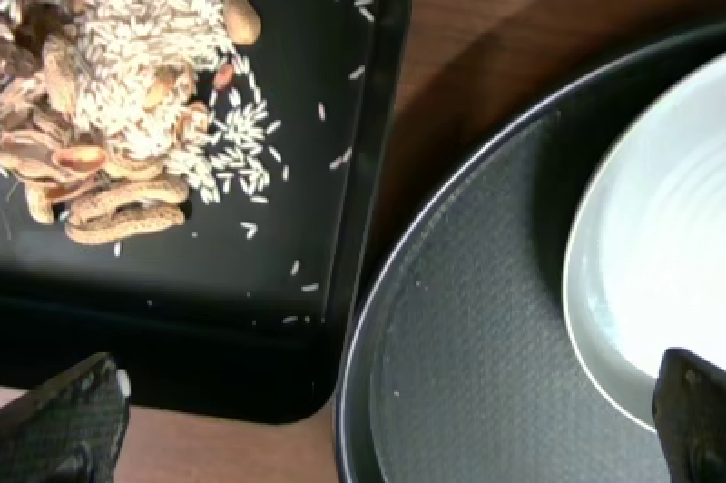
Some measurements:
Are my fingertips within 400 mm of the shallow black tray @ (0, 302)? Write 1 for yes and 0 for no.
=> 1
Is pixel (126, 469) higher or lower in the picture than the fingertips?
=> lower
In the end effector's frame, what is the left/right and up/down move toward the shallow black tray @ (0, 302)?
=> left by 170 mm / down by 88 mm
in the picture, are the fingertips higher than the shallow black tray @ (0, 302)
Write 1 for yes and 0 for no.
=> 0
